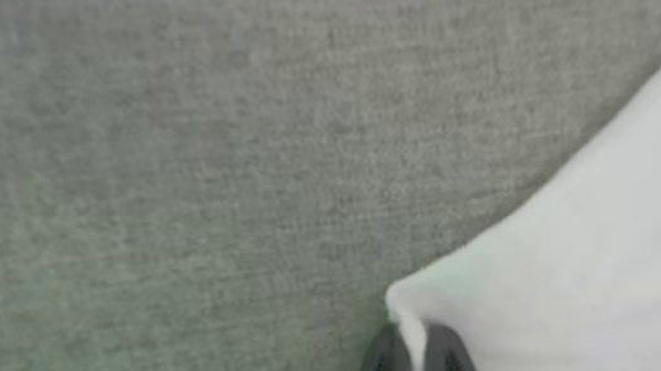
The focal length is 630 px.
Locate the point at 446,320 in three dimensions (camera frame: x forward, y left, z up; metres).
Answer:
(0.087, -0.017, -0.019)

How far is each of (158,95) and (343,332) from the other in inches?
1.63

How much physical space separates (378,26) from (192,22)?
0.086 feet

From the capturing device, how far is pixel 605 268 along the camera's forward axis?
0.089m

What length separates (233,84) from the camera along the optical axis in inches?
3.64

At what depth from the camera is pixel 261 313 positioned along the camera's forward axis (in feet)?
0.285

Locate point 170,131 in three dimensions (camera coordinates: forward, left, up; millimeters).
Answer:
(91, 21, 7)

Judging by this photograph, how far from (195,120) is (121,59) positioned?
1.3cm

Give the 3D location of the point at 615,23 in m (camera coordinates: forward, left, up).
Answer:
(0.096, -0.045, 0.026)

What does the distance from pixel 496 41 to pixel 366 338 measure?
4.9cm

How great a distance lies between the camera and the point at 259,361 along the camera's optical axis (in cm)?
8.6

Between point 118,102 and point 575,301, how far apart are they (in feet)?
0.230

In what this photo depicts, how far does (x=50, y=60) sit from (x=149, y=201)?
0.023m

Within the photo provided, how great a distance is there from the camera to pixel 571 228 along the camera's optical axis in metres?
0.089

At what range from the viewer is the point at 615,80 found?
9.5 cm

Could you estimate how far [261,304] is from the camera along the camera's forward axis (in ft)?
0.286

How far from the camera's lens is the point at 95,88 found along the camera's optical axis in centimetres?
9.2

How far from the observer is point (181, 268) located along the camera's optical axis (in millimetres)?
88
